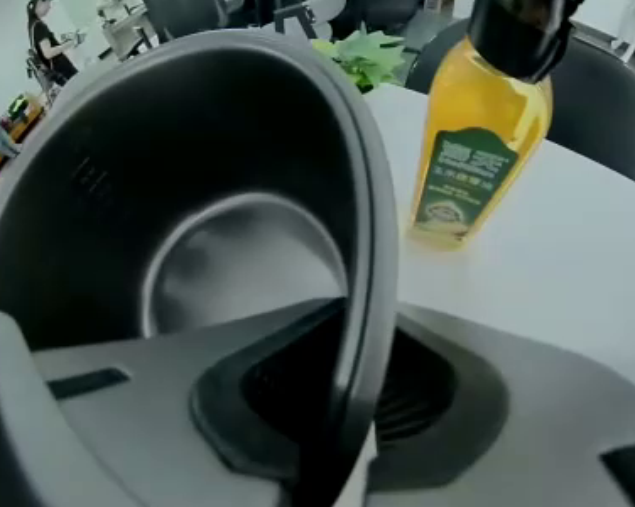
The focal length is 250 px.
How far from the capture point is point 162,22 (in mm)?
968

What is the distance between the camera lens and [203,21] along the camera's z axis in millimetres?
1013

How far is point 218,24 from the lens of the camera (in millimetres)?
1048

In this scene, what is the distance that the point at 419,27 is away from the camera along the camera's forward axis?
57.86 inches

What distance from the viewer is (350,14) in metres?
0.92

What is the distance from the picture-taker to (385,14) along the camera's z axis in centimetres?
89.9

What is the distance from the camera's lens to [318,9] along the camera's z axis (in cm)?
69.9

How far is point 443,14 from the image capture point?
1.49 metres

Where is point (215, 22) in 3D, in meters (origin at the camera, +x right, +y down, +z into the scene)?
(-0.647, -1.221, 1.035)
